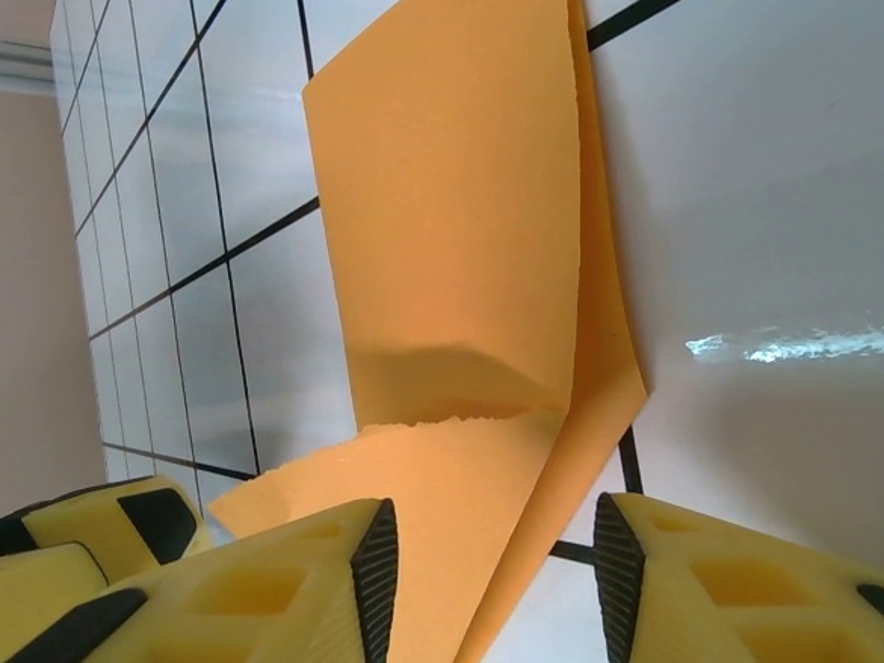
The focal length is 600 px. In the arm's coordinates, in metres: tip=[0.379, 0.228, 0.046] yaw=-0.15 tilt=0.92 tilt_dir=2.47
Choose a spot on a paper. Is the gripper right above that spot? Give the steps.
Paper: pixel (455, 120)
Spot straight below the gripper: (625, 476)
Error right in the image ≈ -0.044 m
Error up in the image ≈ 0.076 m
Image right, in the arm's axes = (cos(yaw), sin(yaw)) = (cos(-0.15), sin(-0.15)) = (0.989, -0.149)
Image up, in the arm's axes = (-sin(yaw), cos(yaw)) = (0.149, 0.989)
Move = error right · image right + error up · image up = -0.044 · (0.989, -0.149) + 0.076 · (0.149, 0.989) = (-0.032, 0.082) m
Target = tip + move = (0.379, 0.228) + (-0.032, 0.082) = (0.347, 0.310) m
Distance to move = √((-0.032)² + 0.082²) = 0.088 m
Lined up (within 0.02 m)? 0.088 ≥ 0.02, so no
